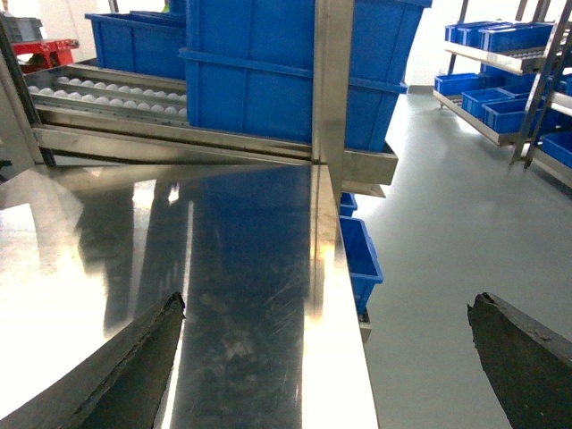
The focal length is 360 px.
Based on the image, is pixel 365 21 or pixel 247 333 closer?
pixel 247 333

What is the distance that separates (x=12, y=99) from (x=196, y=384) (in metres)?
0.703

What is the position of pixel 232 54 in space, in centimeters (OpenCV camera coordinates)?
(-12.5, -34.8, 74.0)

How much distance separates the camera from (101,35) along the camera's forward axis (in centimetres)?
112.5

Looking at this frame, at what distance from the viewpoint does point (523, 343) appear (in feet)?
0.252

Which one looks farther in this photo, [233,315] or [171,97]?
[171,97]

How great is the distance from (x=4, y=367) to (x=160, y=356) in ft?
1.114

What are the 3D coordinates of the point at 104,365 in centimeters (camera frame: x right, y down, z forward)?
(-3.9, 3.0, 7.2)

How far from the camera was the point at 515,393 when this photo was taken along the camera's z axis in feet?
0.274

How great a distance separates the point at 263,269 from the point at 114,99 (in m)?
0.791

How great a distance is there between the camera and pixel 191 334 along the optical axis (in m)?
0.355

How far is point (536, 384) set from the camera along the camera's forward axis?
7.4 centimetres

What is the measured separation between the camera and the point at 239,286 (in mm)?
421

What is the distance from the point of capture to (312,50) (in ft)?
2.385

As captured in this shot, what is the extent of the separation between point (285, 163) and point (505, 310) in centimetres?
70.7

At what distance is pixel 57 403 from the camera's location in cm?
6.4

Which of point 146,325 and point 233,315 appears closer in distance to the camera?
point 146,325
